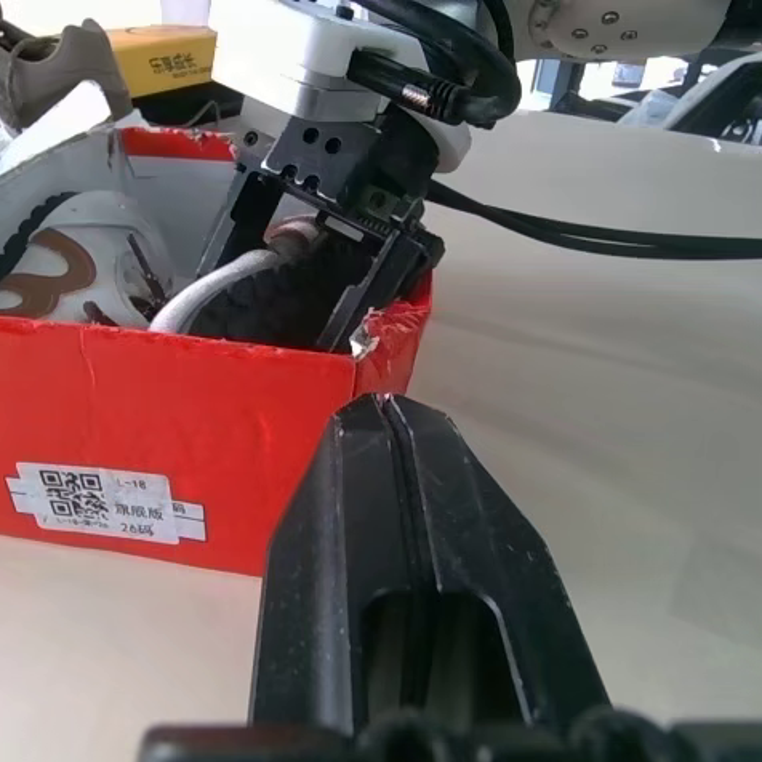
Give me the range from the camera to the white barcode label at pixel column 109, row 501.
178 millimetres
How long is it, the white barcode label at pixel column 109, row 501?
58 millimetres
